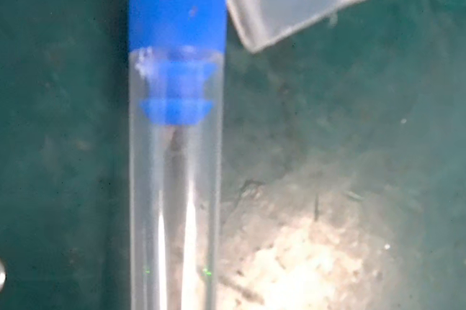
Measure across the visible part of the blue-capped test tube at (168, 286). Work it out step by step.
True size ≈ 1.5 cm
Edge pixels: (132, 286), (215, 286)
Size in the image = 215 - 132 = 83 px
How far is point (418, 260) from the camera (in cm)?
10.1
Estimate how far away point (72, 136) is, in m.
0.085
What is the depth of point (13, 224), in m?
0.085
